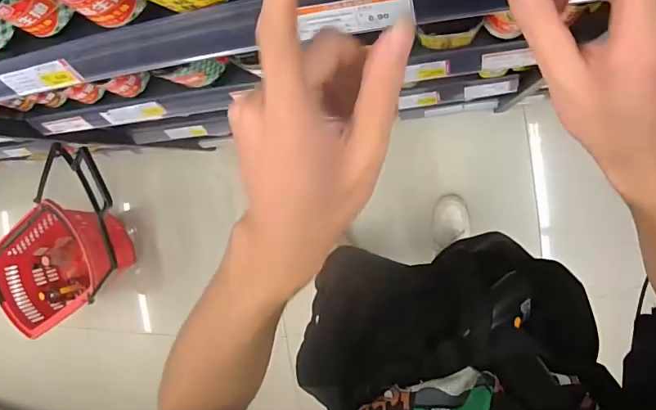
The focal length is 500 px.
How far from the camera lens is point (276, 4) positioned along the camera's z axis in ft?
0.683

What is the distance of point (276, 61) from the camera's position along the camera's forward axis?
0.703ft

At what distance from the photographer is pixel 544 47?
0.692 ft

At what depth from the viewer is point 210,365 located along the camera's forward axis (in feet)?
1.132

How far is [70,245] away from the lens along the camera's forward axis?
1490 mm

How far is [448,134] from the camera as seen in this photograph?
129.3 cm

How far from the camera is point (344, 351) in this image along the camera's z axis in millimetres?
556

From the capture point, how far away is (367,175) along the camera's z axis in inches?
10.12

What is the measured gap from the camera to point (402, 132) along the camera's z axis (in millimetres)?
1330
